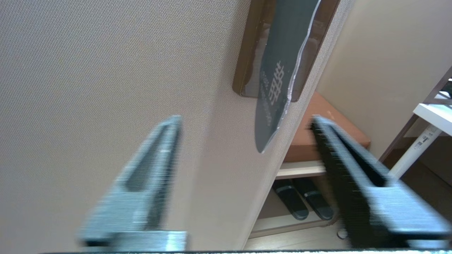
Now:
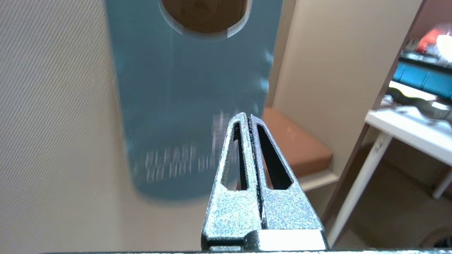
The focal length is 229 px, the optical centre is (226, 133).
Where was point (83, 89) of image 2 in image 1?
[214, 25]
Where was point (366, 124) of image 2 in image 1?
[414, 115]
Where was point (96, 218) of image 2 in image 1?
[192, 133]
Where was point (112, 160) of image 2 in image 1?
[216, 87]
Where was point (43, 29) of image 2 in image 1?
out of view
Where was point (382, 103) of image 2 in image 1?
[436, 96]
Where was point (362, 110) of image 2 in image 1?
[412, 102]
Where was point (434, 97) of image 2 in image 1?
out of view
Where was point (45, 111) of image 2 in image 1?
[186, 38]
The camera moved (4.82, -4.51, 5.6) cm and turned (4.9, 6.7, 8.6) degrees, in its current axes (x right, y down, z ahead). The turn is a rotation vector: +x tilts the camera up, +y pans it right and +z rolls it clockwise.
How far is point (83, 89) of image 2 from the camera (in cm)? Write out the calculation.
Same point in image 1: (214, 25)
Lens distortion: small
Corrected for the turn = (214, 25) rotated by (-4.9, -6.7, -8.6) degrees = (173, 51)
Shift in x = 173 − 83 = 90 px
Pixels from centre = 173 − 226 = -53 px
Depth = (focal length × move right − pixels from centre × move ahead) ÷ shift = (229 × 4.82 − (-53) × 5.6) ÷ 90 = (1103.78 − (-296.8)) ÷ 90 = 1400.58 ÷ 90 = 15.6 cm
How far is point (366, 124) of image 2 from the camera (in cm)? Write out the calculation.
Same point in image 1: (414, 115)
Lens distortion: small
Corrected for the turn = (414, 115) rotated by (-4.9, -6.7, -8.6) degrees = (369, 112)
Shift in y = 112 − 124 = -12 px
Pixels from centre = 112 − 133 = -21 px
Depth = (focal length × move down − pixels from centre × move ahead) ÷ shift = (229 × (-4.51) − (-21) × 5.6) ÷ (-12) = (-1032.79 − (-117.6)) ÷ (-12) = -915.19 ÷ (-12) = 76.3 cm
